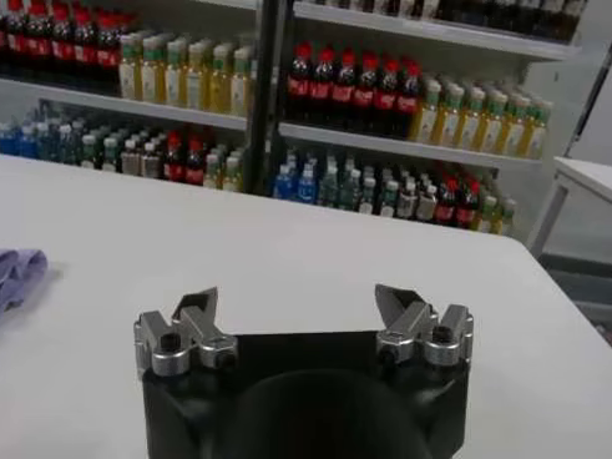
how about the point at <333, 75>, is it farther than 10 ft from the camera
Answer yes or no.
no
In terms of distance from the camera, does the point at <119, 409> exceed the point at <469, 213>? Answer yes or no.
no
Please determine whether the point at <535, 79> is closer to the camera than the point at <552, 56>. Answer yes or no.
no
i need the depth for the point at <497, 130>
(Unit: feet)
4.5
What's the range from the camera to the point at <259, 150>, in feet?
4.3
How far is the point at <497, 130> from the point at <535, 79>, in feet?
1.1
